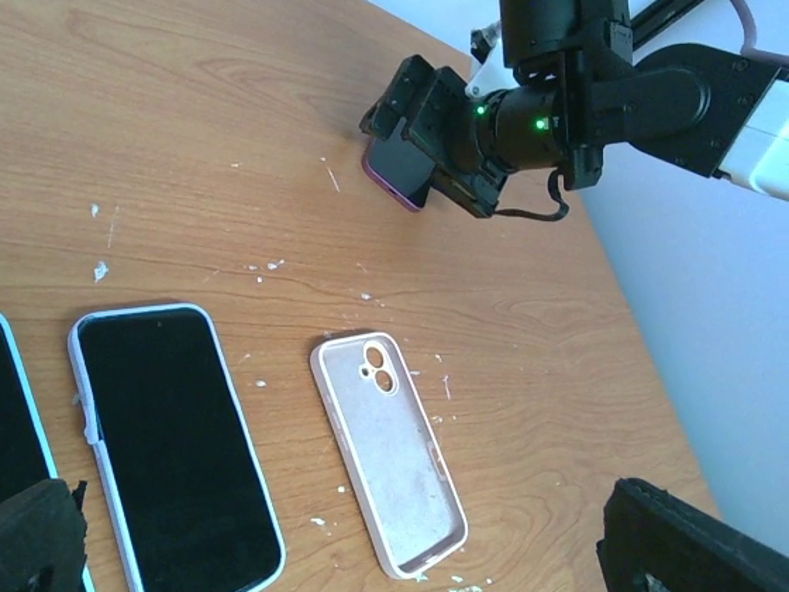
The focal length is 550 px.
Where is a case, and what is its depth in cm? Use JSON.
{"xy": [402, 482], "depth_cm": 35.7}
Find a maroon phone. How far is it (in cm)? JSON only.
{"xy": [396, 162], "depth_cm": 50.9}
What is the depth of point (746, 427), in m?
0.66
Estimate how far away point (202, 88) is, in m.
0.40
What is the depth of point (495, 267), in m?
0.56
